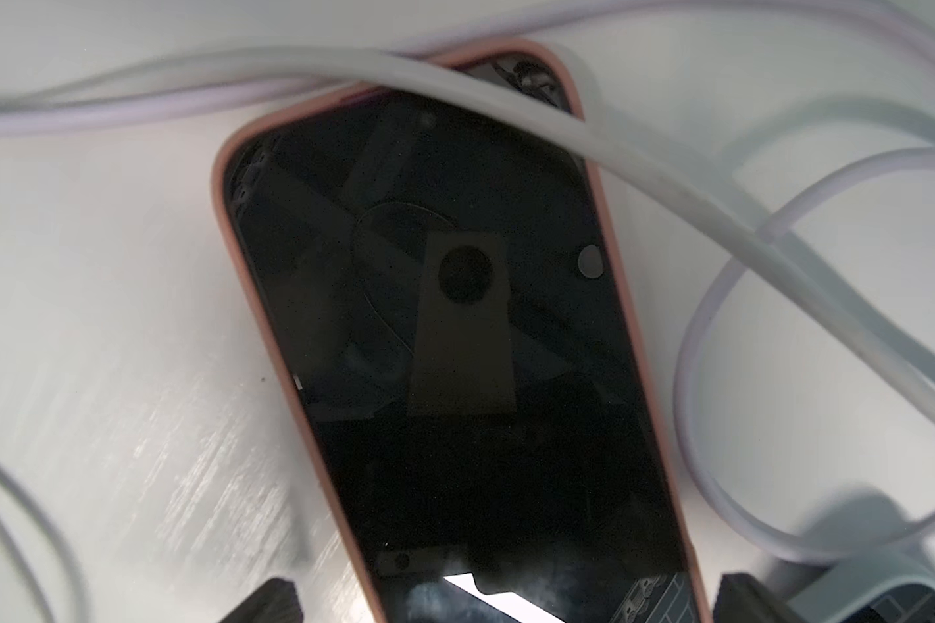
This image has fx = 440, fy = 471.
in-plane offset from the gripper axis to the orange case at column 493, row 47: 0.004 m left / 0.095 m up.
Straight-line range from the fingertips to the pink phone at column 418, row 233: 0.071 m.
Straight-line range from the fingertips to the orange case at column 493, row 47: 0.105 m.
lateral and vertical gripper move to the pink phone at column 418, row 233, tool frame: 0.020 m left / 0.061 m up.
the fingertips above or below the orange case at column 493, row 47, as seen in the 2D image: Below.
